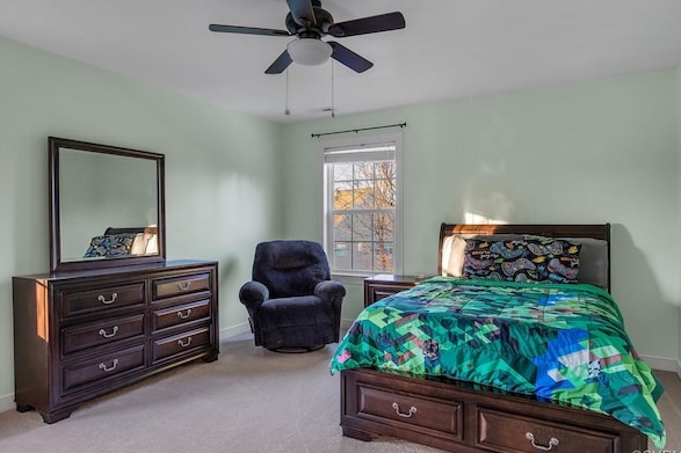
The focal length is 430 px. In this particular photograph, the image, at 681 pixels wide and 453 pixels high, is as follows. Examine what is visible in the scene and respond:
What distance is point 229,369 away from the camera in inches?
142

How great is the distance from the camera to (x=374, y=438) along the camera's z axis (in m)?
2.45

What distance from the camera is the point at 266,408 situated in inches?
112

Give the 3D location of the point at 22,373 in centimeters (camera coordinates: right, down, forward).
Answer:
(-210, 97, 279)

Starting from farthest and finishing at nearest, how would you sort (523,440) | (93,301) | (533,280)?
(533,280) → (93,301) → (523,440)

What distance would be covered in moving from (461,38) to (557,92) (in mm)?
1568

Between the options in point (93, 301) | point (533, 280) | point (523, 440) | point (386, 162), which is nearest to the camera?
point (523, 440)

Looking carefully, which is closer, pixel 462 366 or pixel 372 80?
pixel 462 366

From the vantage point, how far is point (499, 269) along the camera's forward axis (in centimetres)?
353

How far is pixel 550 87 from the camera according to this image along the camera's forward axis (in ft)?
12.9

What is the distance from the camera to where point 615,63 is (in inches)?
132

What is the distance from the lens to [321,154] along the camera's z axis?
5138 mm

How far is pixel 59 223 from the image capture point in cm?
309

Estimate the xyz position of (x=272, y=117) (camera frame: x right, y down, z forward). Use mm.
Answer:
(-815, -1295, 5054)

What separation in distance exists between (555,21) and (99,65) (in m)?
3.27

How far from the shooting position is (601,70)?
11.5 feet

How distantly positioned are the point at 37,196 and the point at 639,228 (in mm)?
4723

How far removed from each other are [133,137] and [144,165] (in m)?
0.25

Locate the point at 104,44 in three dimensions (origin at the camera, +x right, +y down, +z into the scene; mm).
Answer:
(-1627, -1258, 2914)

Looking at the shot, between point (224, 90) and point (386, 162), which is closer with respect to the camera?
point (224, 90)

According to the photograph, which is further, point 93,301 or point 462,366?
point 93,301

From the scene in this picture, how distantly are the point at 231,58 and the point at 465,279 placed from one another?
2538 mm

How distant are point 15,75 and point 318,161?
303 centimetres
